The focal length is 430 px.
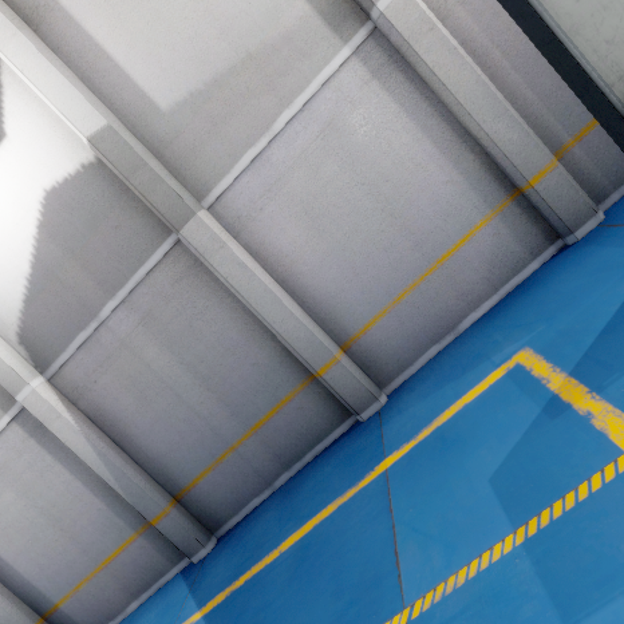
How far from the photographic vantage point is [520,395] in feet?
13.3

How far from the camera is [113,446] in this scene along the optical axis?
24.1ft

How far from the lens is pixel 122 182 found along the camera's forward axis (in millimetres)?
6554

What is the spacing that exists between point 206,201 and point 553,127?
197 inches

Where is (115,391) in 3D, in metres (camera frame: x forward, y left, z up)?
(7.23, 3.26, -1.34)

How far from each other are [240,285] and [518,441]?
428cm

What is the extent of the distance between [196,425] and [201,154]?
4.29 m

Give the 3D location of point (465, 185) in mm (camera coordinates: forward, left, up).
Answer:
(6053, -2187, 1793)

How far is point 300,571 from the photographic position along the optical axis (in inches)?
182

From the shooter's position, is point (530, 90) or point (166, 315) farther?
point (166, 315)

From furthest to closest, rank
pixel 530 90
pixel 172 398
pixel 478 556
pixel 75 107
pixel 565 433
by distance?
1. pixel 172 398
2. pixel 75 107
3. pixel 530 90
4. pixel 565 433
5. pixel 478 556

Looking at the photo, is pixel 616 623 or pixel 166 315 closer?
pixel 616 623

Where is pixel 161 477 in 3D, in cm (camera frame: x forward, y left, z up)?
(746, 260, -287)

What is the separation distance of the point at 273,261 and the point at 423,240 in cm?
226

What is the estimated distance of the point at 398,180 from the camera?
613 cm

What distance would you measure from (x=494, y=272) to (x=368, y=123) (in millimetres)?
2802

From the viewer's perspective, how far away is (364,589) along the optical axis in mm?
3592

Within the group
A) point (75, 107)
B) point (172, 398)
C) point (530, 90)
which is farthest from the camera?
point (172, 398)

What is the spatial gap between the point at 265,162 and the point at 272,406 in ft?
12.4

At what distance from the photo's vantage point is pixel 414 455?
4.69 meters

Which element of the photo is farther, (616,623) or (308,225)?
(308,225)

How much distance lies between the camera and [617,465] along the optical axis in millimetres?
2675

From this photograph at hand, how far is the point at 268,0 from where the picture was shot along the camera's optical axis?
5.87m
